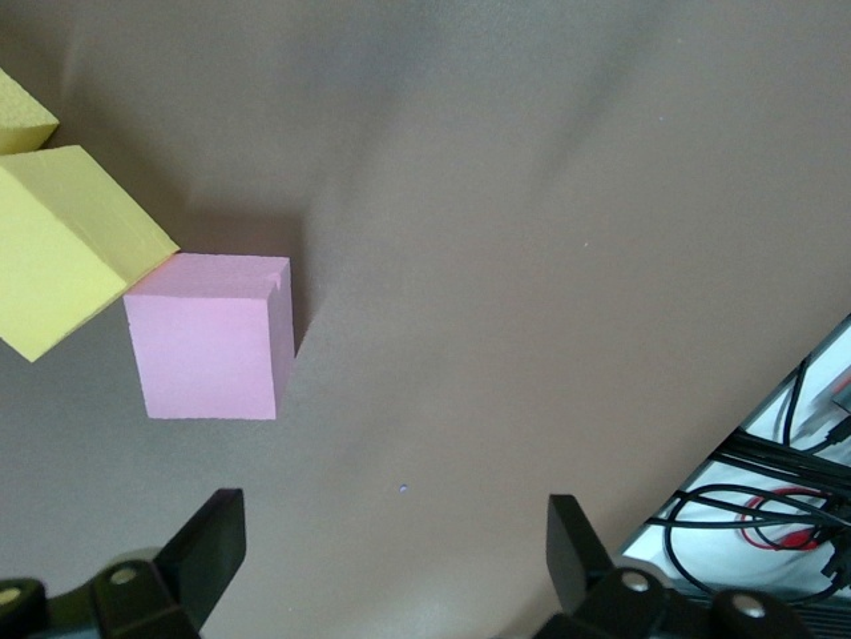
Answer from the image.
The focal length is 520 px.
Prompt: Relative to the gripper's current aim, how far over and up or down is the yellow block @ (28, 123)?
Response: left: 0.160 metres, up: 0.143 metres

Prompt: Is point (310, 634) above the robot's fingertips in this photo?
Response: no

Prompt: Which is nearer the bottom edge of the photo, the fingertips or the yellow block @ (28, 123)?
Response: the fingertips

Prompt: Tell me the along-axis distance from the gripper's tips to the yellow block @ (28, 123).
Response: 0.066 metres

